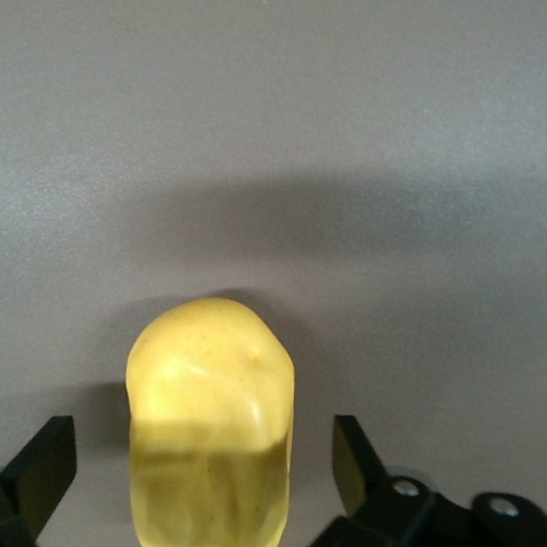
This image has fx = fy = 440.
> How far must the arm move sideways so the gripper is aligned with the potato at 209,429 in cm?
right by 0.3 centimeters
